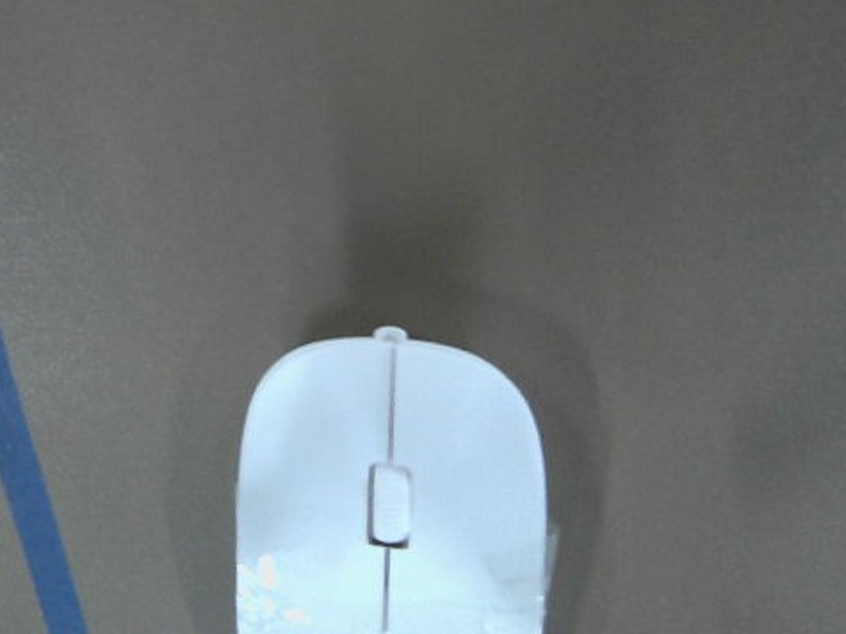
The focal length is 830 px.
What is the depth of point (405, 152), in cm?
15.3
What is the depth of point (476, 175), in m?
0.153
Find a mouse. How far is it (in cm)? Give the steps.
Position in the image: (392, 469)
Endpoints: (237, 479), (544, 479)
Size in the image = 544 − 237 = 307 px
Physical size ≈ 5.5 cm
Distance from the camera = focal length × physical size / size in the image = 830 × 5.5 / 307 = 14.9 cm
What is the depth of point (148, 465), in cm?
18.6
